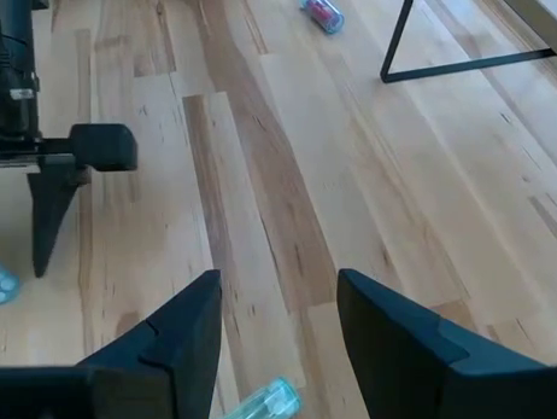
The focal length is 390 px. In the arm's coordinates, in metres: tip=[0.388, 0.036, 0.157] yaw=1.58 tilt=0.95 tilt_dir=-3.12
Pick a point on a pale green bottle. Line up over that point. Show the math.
Pale green bottle: at (253, 412)
Where the gripper would land: (271, 387)
Gap right in the image ~ -0.011 m
Gap up in the image ~ -0.014 m
Image right, in the arm's axes = (cos(yaw), sin(yaw)) = (cos(1.58), sin(1.58)) = (-0.009, 1.000)
Image up, in the arm's axes = (-sin(yaw), cos(yaw)) = (-1.000, -0.009)
Move = gap right * image right + gap up * image up = -0.011 * (-0.009, 1.000) + (-0.014) * (-1.000, -0.009) = (0.014, -0.011) m
New position = tip + move = (0.388, 0.036) + (0.014, -0.011) = (0.402, 0.025) m
Distance to move = sqrt(0.014**2 + (-0.011)**2) = 0.018 m
Lined up already (within 0.02 m)? 0.018 < 0.02, so yes
